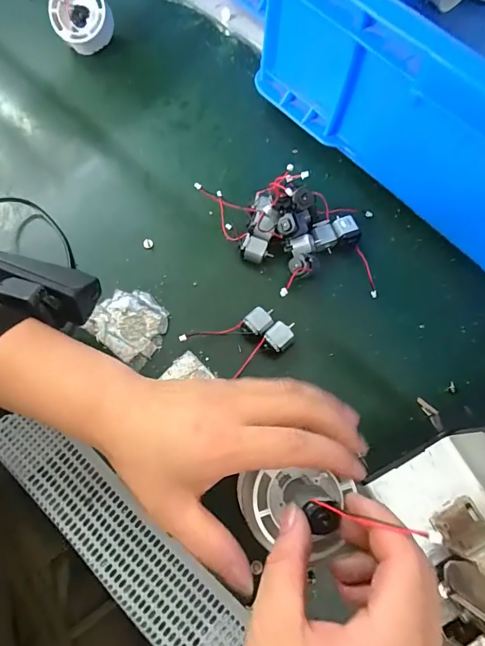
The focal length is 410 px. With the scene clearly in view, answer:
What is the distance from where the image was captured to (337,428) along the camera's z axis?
8.22 inches

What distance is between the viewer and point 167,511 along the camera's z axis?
0.656 feet

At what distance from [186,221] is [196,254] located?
1.41 inches

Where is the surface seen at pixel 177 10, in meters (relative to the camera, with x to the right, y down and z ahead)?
(-0.071, -0.337, 0.444)

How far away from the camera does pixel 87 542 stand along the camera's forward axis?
10.67 inches

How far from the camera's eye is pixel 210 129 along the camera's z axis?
1.296ft

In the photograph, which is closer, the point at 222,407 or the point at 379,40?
the point at 222,407

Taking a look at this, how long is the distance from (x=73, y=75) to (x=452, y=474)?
0.49 m

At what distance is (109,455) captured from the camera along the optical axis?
214 millimetres

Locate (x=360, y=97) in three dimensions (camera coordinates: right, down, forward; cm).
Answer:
(8.9, -17.1, 31.8)

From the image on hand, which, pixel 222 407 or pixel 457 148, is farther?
pixel 457 148

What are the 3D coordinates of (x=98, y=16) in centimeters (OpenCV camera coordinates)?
(-14.1, -29.7, 39.8)

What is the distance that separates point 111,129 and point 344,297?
0.896 feet

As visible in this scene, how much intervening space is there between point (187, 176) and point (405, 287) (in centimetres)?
21.7

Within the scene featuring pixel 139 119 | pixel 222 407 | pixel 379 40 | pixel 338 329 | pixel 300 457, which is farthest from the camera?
pixel 139 119

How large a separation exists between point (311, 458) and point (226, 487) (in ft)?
0.30

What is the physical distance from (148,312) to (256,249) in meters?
0.10

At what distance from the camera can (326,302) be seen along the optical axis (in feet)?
1.11

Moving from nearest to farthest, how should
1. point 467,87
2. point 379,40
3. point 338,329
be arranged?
point 467,87 → point 379,40 → point 338,329

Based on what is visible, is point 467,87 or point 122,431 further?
point 467,87

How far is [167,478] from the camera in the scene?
0.20 meters

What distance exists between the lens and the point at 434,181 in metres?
0.32

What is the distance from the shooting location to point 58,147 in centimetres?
39.7
